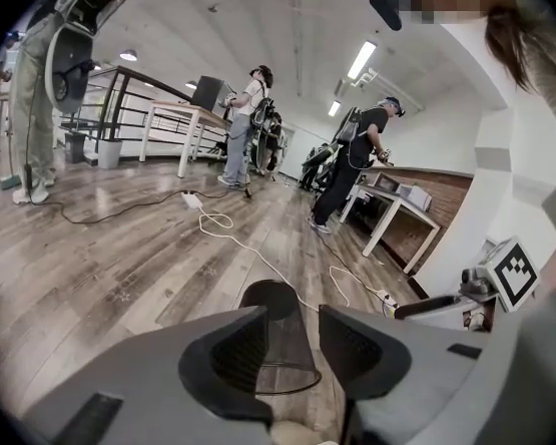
Would you say pixel (291, 112) or pixel (230, 205) is farther from the camera?
(A) pixel (230, 205) (B) pixel (291, 112)
Answer:
(B)
How far does the camera sit from pixel (375, 133)?
(A) 1.22 meters (B) 0.53 meters (C) 0.35 meters (D) 0.81 meters
Answer:
(A)
If I'm looking through this camera, how far away is pixel (364, 205)?
(A) 5.76 meters (B) 1.25 meters (C) 2.69 meters
Answer:
(C)
Which is the more distant of pixel (265, 206) and pixel (192, 148)?
(A) pixel (265, 206) (B) pixel (192, 148)
Answer:
(B)
